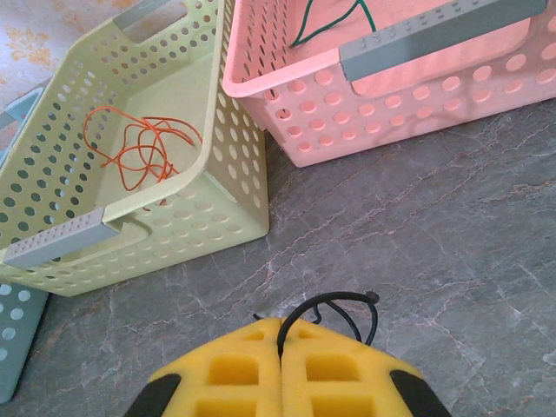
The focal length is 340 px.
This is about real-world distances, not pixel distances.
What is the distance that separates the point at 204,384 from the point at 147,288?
20.7 cm

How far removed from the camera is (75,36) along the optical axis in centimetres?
41.4

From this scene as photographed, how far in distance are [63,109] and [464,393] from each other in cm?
39.9

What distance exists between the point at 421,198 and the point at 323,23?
8.41 inches

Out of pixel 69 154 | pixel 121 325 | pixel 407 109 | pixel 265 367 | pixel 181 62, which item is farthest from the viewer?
pixel 181 62

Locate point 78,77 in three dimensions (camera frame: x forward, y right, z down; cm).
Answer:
(36.9, -22.3, -14.0)

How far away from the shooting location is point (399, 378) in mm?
62

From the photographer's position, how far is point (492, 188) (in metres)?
0.18

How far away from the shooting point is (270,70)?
0.810 ft

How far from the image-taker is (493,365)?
13.9cm

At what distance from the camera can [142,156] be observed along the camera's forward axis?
0.31 m

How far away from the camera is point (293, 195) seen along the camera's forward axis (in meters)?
0.23

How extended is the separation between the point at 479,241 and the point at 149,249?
19.0 cm

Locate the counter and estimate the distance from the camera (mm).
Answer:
(417, 234), 181 mm

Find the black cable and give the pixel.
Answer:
(335,295)

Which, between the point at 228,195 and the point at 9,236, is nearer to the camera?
the point at 228,195

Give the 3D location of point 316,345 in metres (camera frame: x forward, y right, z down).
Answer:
(0.074, 0.008, 0.031)

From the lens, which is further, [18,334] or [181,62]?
[181,62]

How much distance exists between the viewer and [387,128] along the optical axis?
203 millimetres
